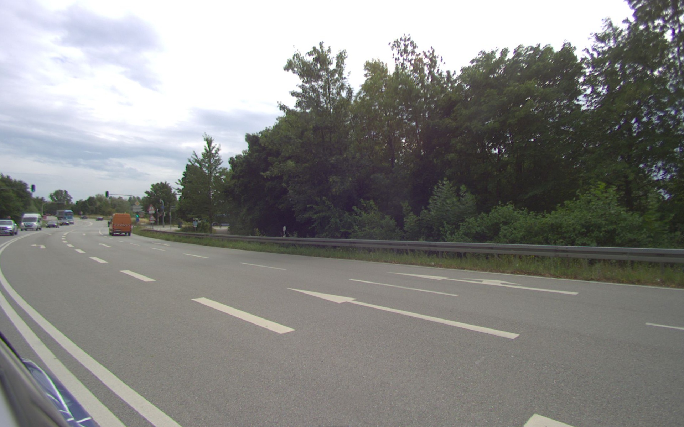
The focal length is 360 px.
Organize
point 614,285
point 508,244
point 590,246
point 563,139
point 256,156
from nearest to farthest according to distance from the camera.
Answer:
point 614,285 < point 590,246 < point 508,244 < point 563,139 < point 256,156

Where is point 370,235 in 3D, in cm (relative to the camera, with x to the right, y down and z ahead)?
(156, 104, 1655)

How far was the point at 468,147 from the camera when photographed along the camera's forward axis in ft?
57.0

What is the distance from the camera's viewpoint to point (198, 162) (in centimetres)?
3383

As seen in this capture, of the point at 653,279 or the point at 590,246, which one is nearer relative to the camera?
the point at 653,279

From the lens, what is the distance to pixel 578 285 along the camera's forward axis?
794cm

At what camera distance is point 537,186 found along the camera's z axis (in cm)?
1679

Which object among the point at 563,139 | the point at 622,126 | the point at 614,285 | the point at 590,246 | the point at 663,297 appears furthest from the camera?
the point at 563,139

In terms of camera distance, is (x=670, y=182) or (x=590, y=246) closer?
(x=590, y=246)

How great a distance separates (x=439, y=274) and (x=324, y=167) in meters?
11.6

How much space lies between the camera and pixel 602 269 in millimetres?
8907

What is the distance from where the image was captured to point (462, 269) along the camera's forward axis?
11.0 meters

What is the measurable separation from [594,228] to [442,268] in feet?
14.8

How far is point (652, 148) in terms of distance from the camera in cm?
1505

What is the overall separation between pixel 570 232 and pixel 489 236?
8.94 ft

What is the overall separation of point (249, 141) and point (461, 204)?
22633mm

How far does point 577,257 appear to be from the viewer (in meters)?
9.56

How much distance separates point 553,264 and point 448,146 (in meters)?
11.5

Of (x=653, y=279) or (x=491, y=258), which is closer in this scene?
(x=653, y=279)

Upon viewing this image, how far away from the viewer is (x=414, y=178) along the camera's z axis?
2427 cm

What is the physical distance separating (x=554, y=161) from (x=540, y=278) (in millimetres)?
9828

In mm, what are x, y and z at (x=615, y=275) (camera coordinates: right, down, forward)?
(6689, 1484, 8527)

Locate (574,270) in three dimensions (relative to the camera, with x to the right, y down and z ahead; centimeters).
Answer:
(613, 146, 915)
